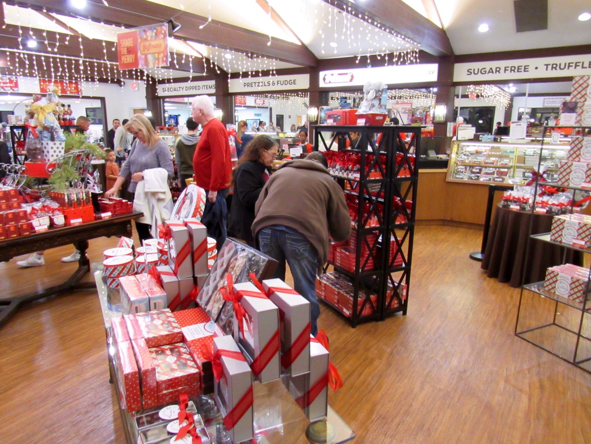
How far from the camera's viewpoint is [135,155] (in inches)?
151

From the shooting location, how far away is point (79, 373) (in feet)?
8.87

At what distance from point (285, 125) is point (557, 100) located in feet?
40.4

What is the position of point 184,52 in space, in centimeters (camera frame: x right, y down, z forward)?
(-359, -548, 1277)

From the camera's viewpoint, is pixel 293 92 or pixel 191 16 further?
pixel 293 92

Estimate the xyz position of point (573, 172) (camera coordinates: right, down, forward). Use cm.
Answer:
(203, -36, 287)

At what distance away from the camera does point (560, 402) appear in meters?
2.48

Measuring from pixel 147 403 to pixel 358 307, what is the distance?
2.45 m

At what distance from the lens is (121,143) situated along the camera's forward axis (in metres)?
8.55

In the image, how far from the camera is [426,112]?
39.9 feet

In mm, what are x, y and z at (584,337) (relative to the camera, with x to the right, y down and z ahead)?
(2244, 895, 3059)

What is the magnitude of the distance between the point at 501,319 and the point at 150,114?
15546 millimetres

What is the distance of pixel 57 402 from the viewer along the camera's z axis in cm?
243

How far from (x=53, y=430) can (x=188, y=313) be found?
1318mm

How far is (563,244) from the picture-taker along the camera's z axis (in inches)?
116

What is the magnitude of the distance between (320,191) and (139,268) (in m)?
1.16

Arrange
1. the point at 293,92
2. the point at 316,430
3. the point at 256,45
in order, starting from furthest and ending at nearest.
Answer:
the point at 293,92, the point at 256,45, the point at 316,430

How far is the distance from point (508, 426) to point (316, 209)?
1672 millimetres

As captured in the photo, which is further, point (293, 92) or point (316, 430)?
point (293, 92)

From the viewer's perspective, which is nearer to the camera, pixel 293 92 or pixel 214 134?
pixel 214 134

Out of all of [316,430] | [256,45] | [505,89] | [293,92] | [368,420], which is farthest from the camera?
[505,89]

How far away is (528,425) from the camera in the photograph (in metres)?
2.28

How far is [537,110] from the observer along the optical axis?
53.5 feet
